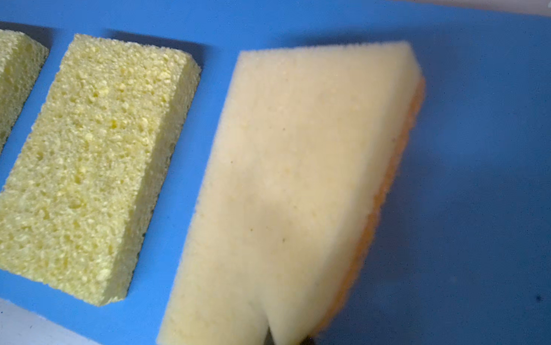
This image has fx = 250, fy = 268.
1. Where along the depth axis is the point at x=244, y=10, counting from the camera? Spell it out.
sixteen centimetres
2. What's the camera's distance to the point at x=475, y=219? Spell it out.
ten centimetres
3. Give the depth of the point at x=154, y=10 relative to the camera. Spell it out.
seventeen centimetres
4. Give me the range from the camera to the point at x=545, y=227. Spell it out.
ten centimetres
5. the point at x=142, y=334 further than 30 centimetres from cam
no
